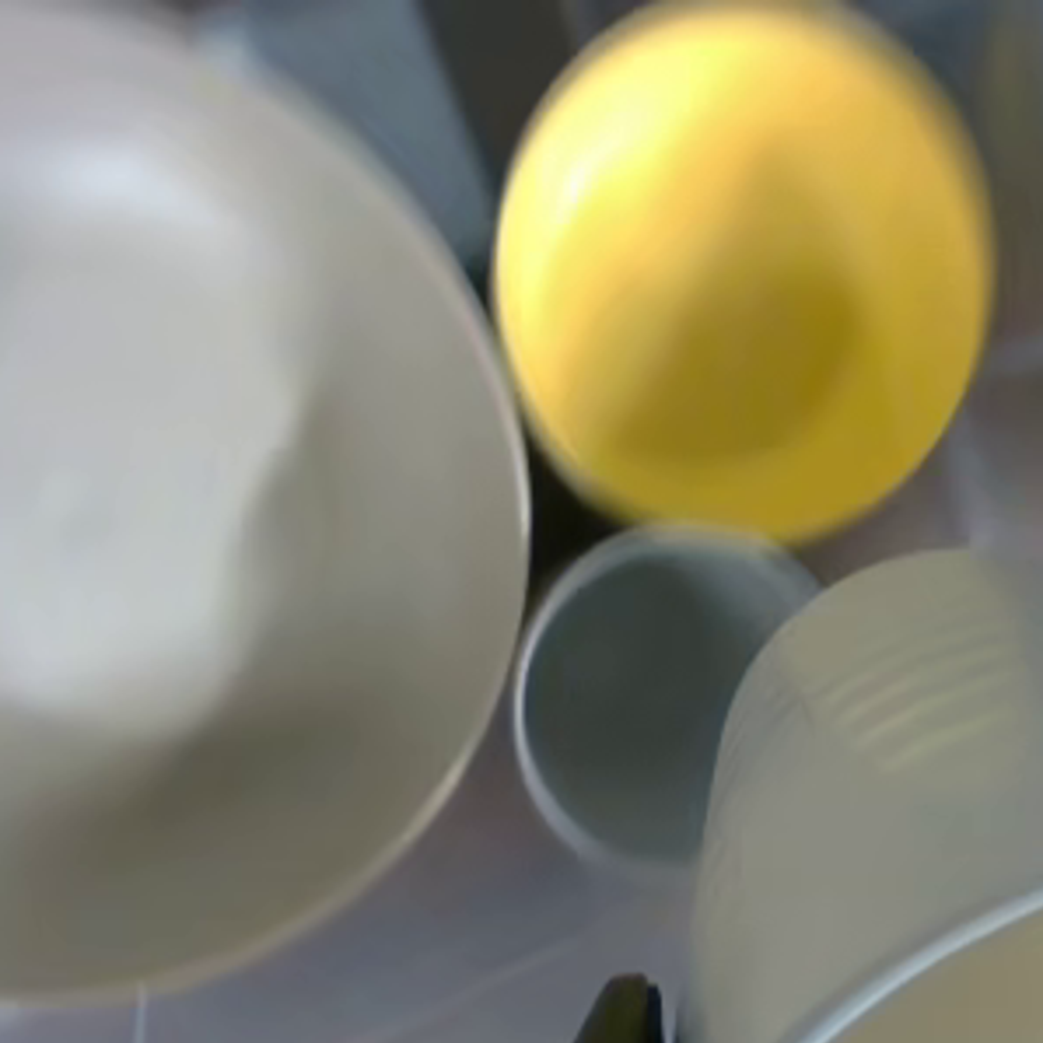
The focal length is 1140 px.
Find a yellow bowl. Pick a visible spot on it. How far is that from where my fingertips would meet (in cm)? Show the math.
Where the fingertips would meet: at (683, 1035), depth: about 9.5 cm
Yellow bowl: at (747, 222), depth: about 29.7 cm
Forward = object depth - fingertip depth = 29.7 - 9.5 = 20.2 cm
Right of the fingertips: about 1.5 cm
Down from the fingertips: about -14.1 cm
Straight-line distance = sqrt(forward^2 + right^2 + down^2) = sqrt(20.2^2 + 1.5^2 + (-14.1)^2) = 24.7 cm
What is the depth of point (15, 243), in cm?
24.6
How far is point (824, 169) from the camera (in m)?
0.283
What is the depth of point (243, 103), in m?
0.217
